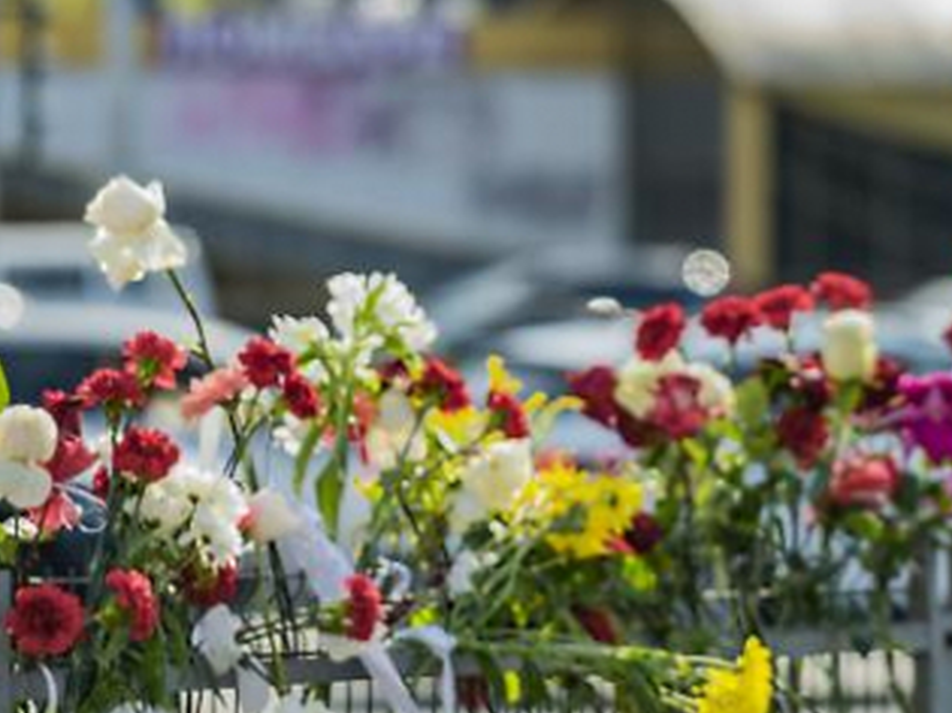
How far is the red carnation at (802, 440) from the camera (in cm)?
1212.5
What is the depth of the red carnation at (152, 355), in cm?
1096.1
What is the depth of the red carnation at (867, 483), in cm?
1215.6
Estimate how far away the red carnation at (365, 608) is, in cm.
1060.2
